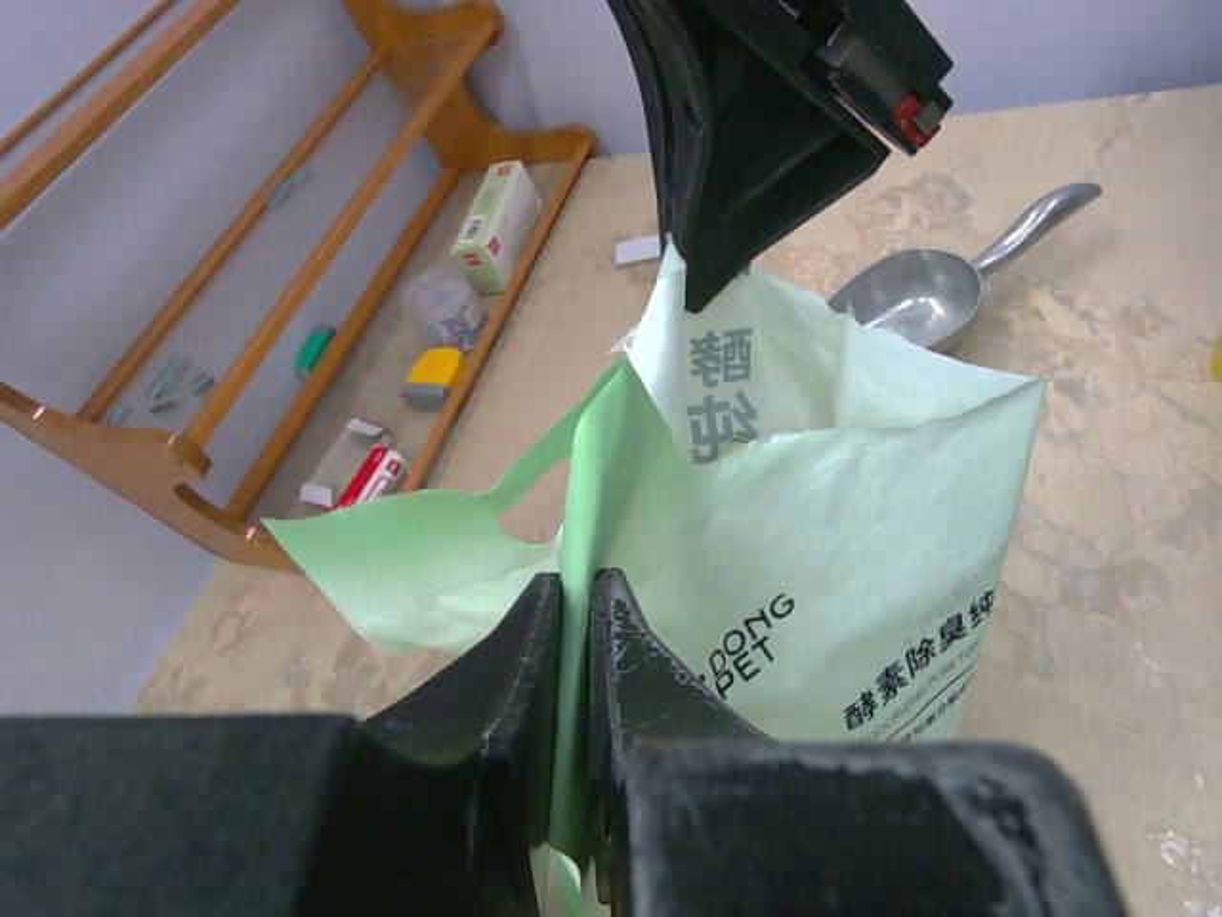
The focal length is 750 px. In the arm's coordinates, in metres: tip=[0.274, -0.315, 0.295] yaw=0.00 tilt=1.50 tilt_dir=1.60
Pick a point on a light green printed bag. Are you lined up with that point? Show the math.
Light green printed bag: at (808, 533)
Going straight down, the gripper lands at: (579, 589)
Offset right in the image ≈ 0.041 m
Offset up in the image ≈ 0.039 m
Image right, in the arm's axes = (cos(yaw), sin(yaw)) = (cos(0.00), sin(0.00)) = (1.000, 0.000)
Image up, in the arm's axes = (-sin(yaw), cos(yaw)) = (0.000, 1.000)
Move = offset right × image right + offset up × image up = 0.041 × (1.000, 0.000) + 0.039 × (0.000, 1.000) = (0.041, 0.039) m
Goal = tip + move = (0.274, -0.315) + (0.041, 0.039) = (0.315, -0.276) m
Length of the move = √(0.041² + 0.039²) = 0.057 m
Lined up (within 0.02 m)? 0.057 ≥ 0.02, so no
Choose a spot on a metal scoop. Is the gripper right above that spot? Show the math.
Metal scoop: at (923, 295)
Going straight down, the gripper lands at: (579, 589)
Offset right in the image ≈ 0.129 m
Offset up in the image ≈ 0.320 m
Image right, in the arm's axes = (cos(yaw), sin(yaw)) = (cos(0.00), sin(0.00)) = (1.000, 0.000)
Image up, in the arm's axes = (-sin(yaw), cos(yaw)) = (0.000, 1.000)
Move = offset right × image right + offset up × image up = 0.129 × (1.000, 0.000) + 0.320 × (0.000, 1.000) = (0.129, 0.320) m
Goal = tip + move = (0.274, -0.315) + (0.129, 0.320) = (0.403, 0.005) m
Length of the move = √(0.129² + 0.320²) = 0.345 m
Lined up (within 0.02 m)? 0.345 ≥ 0.02, so no
